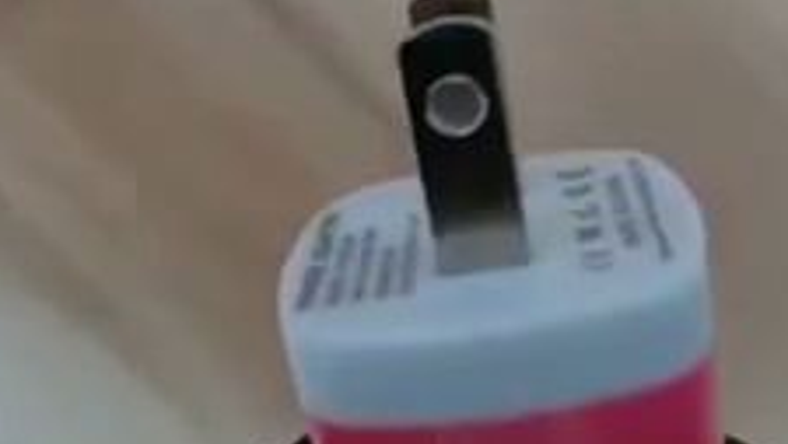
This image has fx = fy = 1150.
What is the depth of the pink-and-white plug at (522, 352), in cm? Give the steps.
Physical size ≈ 2.9 cm
Edge pixels: (291, 368), (711, 340)
Apparent size = √((711 − 291)² + (368 − 340)²) = 421 px
Distance from the camera = focal length × physical size / apparent size = 1150 × 2.9 / 421 = 7.9 cm
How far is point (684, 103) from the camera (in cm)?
10.7
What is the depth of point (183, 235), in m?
0.116
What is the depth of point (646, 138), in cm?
10.9
